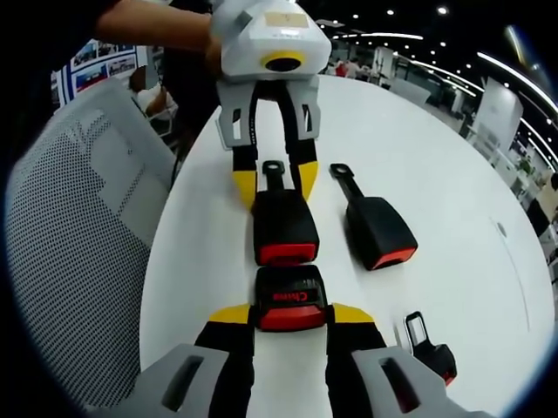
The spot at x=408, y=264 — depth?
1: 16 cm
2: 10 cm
1
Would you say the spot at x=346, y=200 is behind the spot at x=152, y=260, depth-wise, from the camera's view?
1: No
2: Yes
2
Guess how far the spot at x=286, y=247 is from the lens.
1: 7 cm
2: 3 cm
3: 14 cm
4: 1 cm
3
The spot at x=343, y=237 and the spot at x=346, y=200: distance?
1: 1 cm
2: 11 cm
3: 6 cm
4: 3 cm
3
